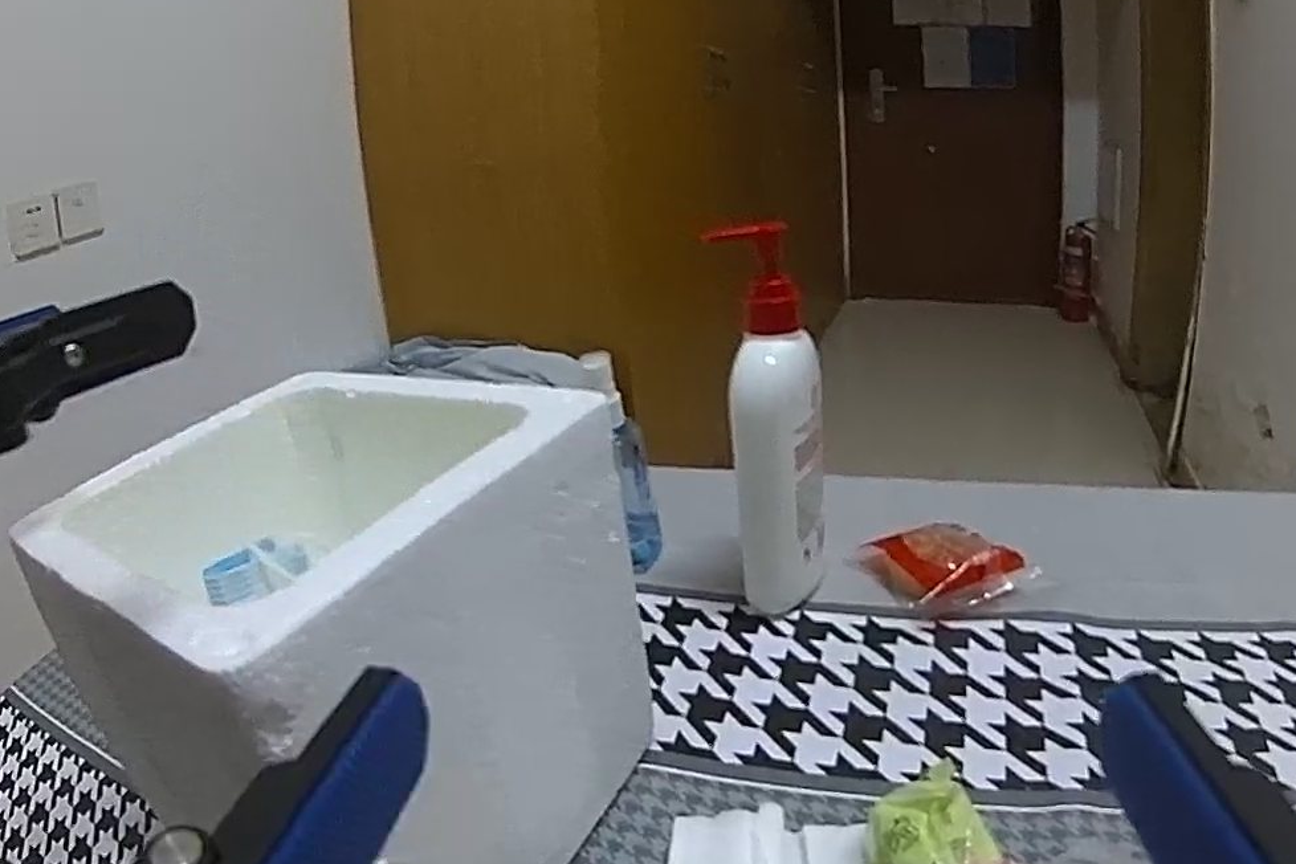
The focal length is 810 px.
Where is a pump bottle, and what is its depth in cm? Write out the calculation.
Position in the image: (777, 453)
Edge pixels: (729, 423), (822, 412)
Size in pixels = sqrt((822 - 729)^2 + (423 - 412)^2) = 94 px
Real size ≈ 4.7 cm
Distance from the camera = focal length * real size / size in pixels = 810 * 4.7 / 94 = 40.5 cm
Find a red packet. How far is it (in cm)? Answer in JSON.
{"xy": [938, 561], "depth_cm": 42.3}
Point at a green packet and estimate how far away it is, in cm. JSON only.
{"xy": [938, 844], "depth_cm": 24.1}
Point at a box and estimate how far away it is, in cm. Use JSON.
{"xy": [443, 640], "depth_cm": 20.8}
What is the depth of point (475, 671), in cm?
22.1
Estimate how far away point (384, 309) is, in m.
1.651
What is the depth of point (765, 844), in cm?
27.6
